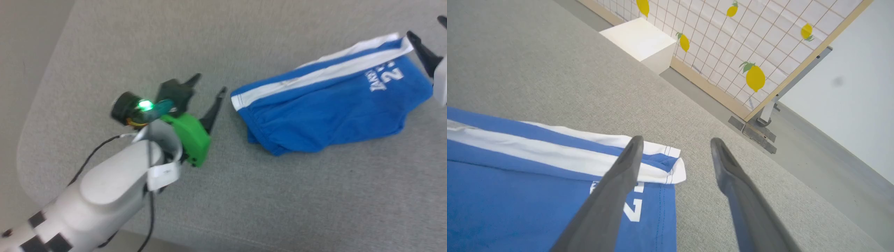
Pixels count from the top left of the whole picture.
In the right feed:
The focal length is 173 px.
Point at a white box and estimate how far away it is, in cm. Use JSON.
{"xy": [638, 38], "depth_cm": 72.4}
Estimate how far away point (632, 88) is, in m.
0.277
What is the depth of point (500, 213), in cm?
13.5
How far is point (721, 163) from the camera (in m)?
0.090
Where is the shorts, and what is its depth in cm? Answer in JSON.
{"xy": [516, 182], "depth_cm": 15.0}
